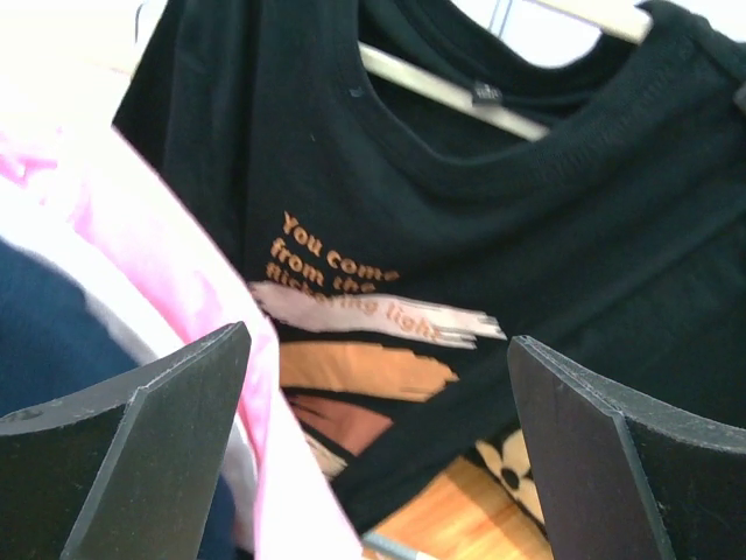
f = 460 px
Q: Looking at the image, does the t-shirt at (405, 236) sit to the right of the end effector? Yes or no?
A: Yes
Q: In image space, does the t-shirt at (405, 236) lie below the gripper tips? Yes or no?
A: No
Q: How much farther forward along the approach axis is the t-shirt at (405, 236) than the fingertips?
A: 4.7 in
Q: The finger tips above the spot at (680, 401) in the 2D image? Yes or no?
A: Yes
